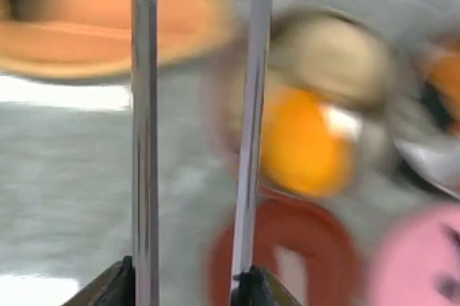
How far forward, along the gripper's axis, is the pink lid from the tips of the jaws? 135 millimetres
Test item: indicate whether the beige dumpling seen at column 340, row 60 is located left or right of the gripper. Right
teleop check: sideways distance from claw to the pink lid? Right 180 millimetres
what's the forward distance to the beige dumpling seen at column 340, row 60 from the fingertips along the approach axis 174 millimetres
